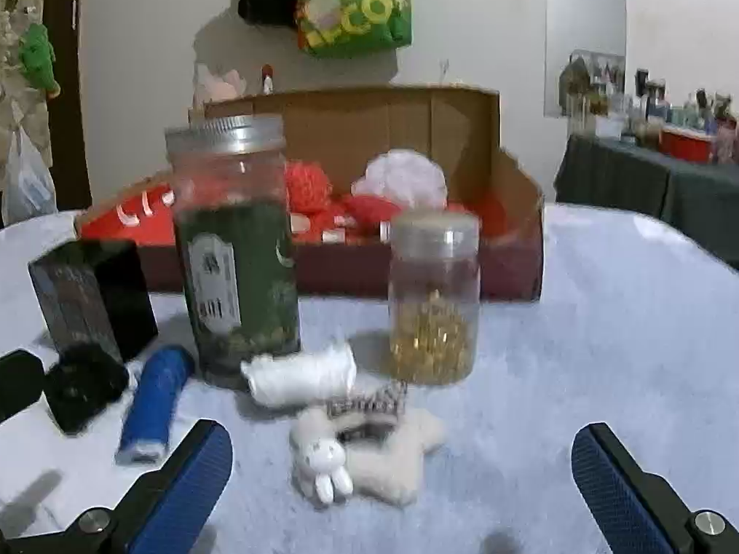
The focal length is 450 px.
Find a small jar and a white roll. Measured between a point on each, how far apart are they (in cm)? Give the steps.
Small jar: at (432, 246), depth ≈ 18.7 cm
White roll: at (299, 378), depth ≈ 18.5 cm
Offset across the image ≈ 7.9 cm
Depth offset = 18.7 - 18.5 = 0.2 cm
Distance = √(offset across the image² + depth offset²) = √(7.9² + 0.2²) = 7.9 cm
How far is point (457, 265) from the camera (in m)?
0.19
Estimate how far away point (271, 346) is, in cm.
20.7
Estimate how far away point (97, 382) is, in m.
0.18
